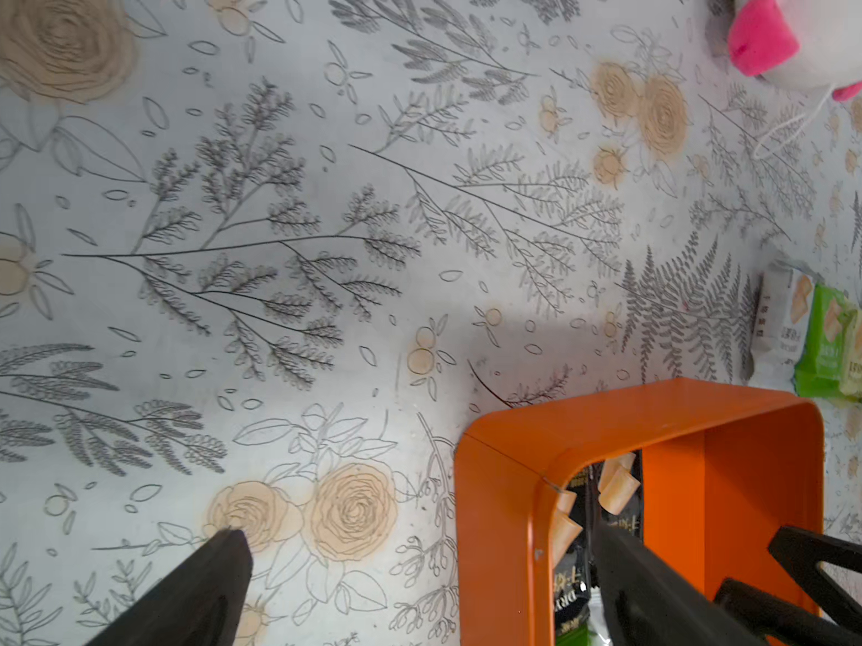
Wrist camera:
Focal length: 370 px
Query: How much approach distance remains between the fingertips and the white cookie packet at (787, 287) in millimetres?
Result: ~174 mm
Query: Compute the lateral displacement of the white cookie packet at (787, 287) from the center of the fingertips. (Unit: millimetres)
Result: Right 251 mm
